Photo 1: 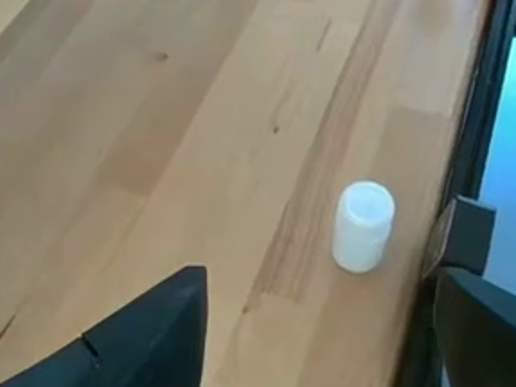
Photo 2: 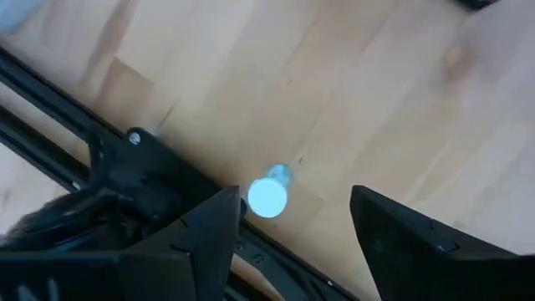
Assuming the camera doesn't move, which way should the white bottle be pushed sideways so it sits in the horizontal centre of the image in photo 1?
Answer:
left
